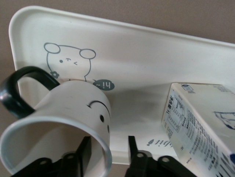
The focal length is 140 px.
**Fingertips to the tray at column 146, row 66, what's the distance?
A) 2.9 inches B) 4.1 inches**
B) 4.1 inches

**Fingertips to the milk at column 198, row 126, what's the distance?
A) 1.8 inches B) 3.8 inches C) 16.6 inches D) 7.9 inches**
B) 3.8 inches

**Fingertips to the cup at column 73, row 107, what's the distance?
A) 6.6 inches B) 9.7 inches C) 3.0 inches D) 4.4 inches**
C) 3.0 inches

